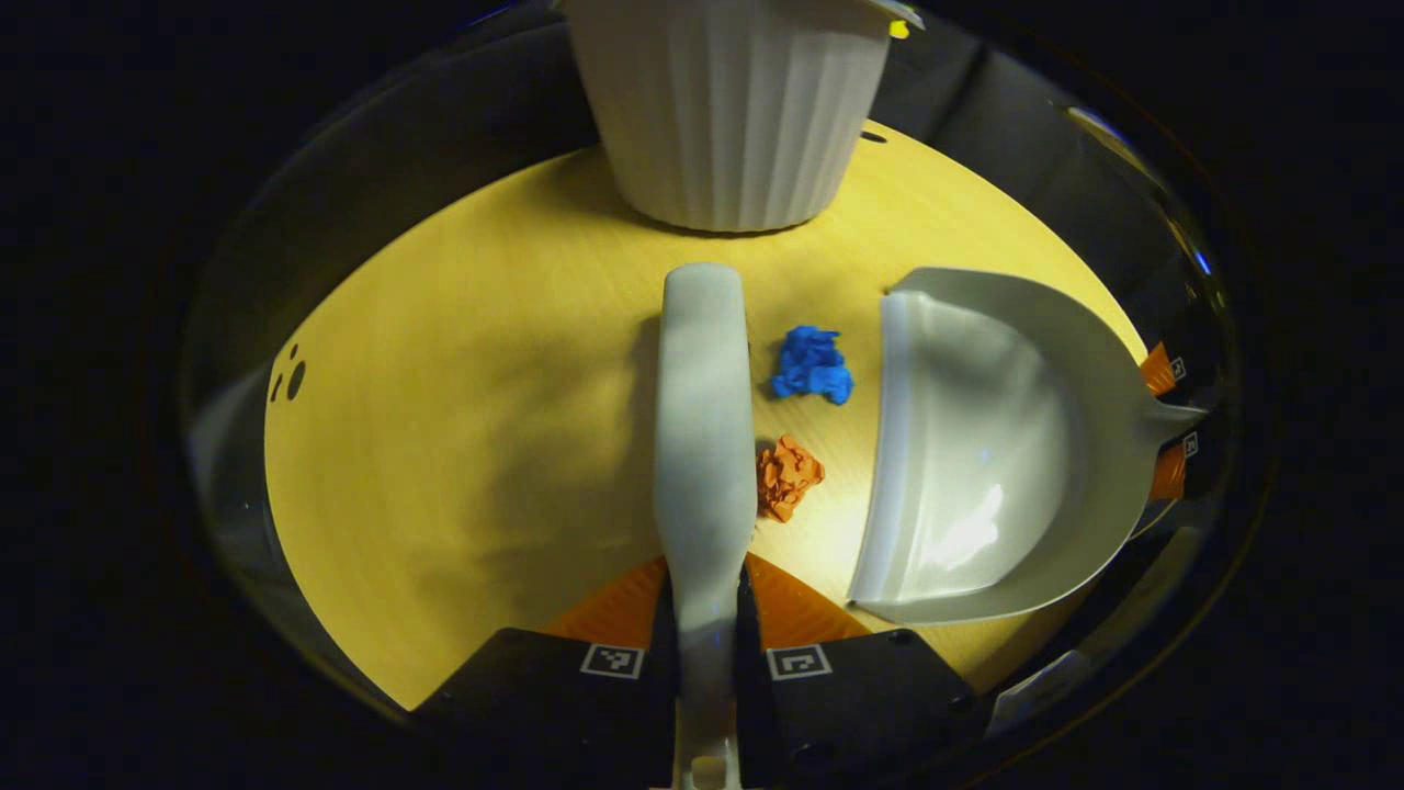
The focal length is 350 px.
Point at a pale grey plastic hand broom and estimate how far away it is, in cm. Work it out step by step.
Position in the image: (703, 417)
Opposite edges: (657, 526), (753, 526)
Span in pixels = 753 - 657 = 96 px
Actual span ~ 3.2 cm
Depth = focal length * actual span / span in pixels = 350 * 3.2 / 96 = 11.7 cm
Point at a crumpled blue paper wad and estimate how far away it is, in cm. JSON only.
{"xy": [812, 365], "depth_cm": 16.0}
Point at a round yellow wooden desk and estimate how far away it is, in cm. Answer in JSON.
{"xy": [462, 417], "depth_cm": 16.9}
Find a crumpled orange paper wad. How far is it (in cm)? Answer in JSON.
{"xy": [787, 477], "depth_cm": 14.3}
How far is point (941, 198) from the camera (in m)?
0.23
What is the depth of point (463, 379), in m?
0.18
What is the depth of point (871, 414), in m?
0.16
